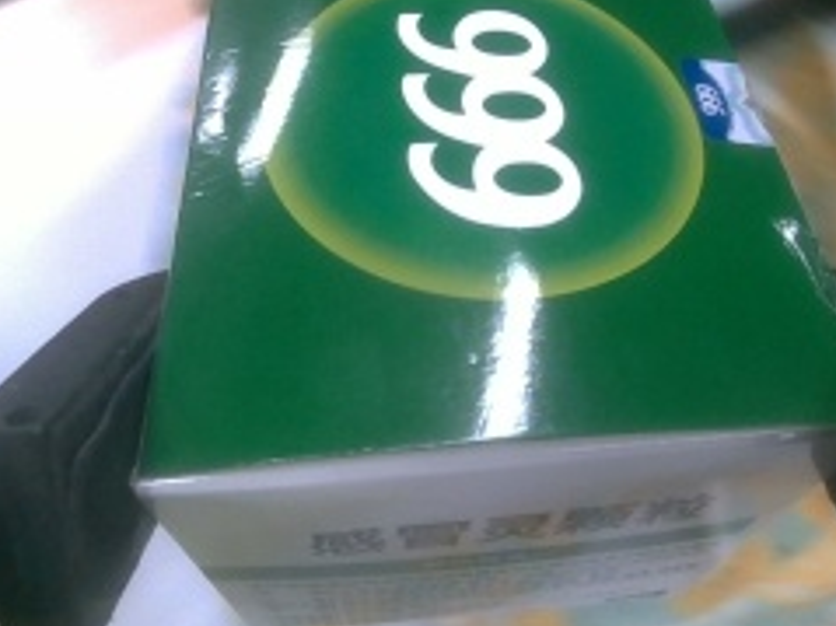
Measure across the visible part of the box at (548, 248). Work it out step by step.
True size ≈ 6.5 cm
Edge pixels: (174, 286), (804, 223)
Size in the image = √((804 − 174)² + (286 − 223)²) = 633 px
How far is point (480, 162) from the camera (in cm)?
8.0
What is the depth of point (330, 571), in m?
0.08
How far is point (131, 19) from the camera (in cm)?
41.7
